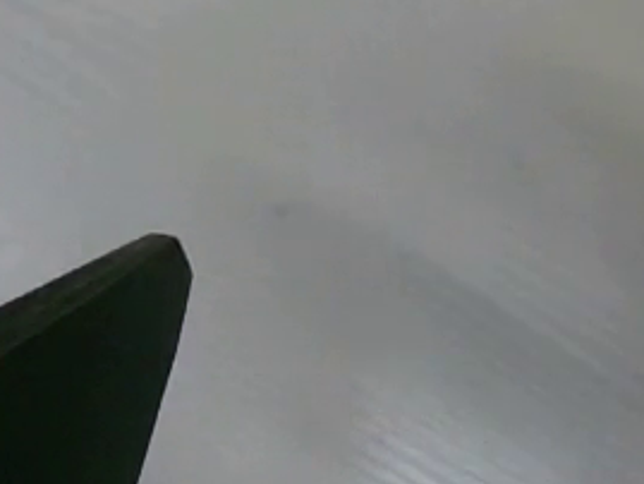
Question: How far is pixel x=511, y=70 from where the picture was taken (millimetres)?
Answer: 267 millimetres

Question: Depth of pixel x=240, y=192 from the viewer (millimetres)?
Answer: 278 millimetres

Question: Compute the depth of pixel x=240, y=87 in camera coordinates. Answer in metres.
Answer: 0.269 metres

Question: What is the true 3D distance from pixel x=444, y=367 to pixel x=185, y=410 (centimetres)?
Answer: 7.8 centimetres

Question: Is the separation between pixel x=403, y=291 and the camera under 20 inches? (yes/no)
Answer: yes

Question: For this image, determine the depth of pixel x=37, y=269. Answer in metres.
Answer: 0.283 metres

